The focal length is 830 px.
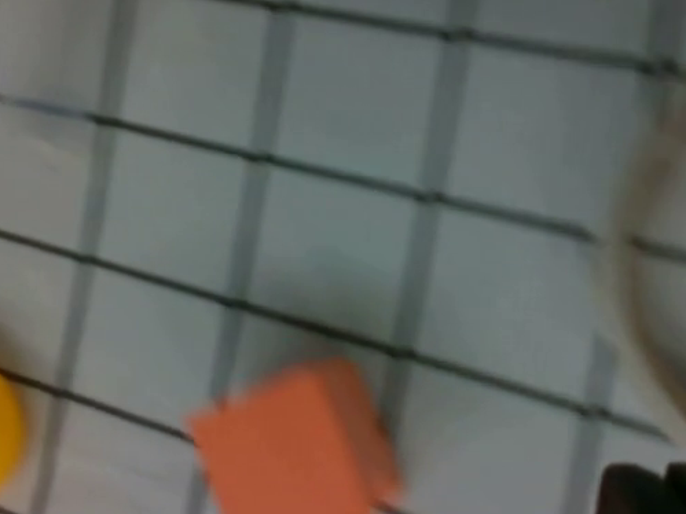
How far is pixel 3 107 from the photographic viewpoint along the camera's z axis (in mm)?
271

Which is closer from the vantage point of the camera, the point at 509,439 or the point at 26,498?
the point at 509,439

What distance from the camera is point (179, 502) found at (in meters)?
0.24

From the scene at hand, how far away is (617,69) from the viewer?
0.22m

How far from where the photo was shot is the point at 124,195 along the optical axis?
0.26 meters

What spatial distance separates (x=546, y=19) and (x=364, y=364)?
105 millimetres

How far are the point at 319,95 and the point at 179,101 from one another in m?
0.04

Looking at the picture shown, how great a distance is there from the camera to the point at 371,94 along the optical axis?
23.8cm

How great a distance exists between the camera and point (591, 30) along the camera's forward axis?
22.4 cm

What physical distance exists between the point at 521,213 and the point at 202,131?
0.10 metres

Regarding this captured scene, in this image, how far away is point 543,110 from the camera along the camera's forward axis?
226 millimetres

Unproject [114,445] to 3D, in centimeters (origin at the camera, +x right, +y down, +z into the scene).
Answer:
(-7.0, 5.8, 25.1)

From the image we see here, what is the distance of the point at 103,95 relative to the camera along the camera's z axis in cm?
26.1

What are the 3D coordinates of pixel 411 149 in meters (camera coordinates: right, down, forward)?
(0.019, -0.030, 0.234)

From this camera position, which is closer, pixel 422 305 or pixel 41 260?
pixel 422 305

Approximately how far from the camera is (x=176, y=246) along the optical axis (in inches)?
9.89

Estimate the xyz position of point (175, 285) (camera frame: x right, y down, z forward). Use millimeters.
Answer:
(-51, 9, 251)

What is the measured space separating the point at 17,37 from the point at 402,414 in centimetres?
17.3

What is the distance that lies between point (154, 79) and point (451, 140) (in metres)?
0.09

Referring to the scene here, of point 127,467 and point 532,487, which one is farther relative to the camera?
point 127,467

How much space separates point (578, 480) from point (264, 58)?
0.15 meters
